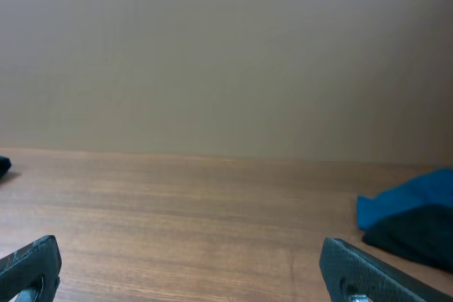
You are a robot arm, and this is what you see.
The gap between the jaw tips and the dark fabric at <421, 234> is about 39.8 centimetres.
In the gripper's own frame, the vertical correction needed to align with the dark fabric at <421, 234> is 17.5 centimetres down.
